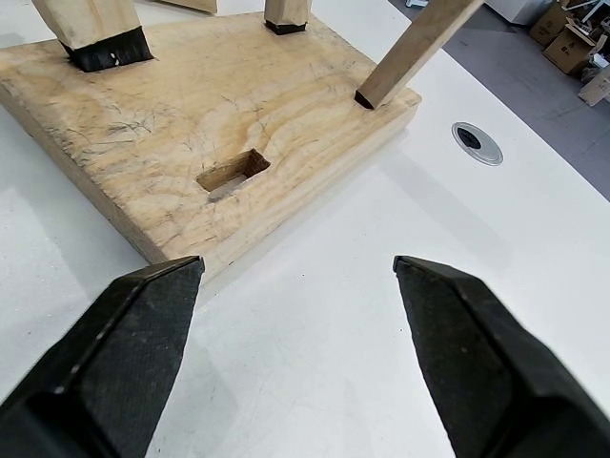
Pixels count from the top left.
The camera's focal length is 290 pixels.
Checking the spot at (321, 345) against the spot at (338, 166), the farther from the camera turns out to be the spot at (338, 166).
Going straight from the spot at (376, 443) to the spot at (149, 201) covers fourteen centimetres.
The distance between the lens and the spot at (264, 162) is fifteen centimetres.
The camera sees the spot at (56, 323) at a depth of eleven centimetres.
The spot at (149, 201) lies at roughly twelve centimetres from the camera.
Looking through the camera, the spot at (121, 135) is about thirteen centimetres away.
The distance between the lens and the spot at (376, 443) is twelve centimetres.
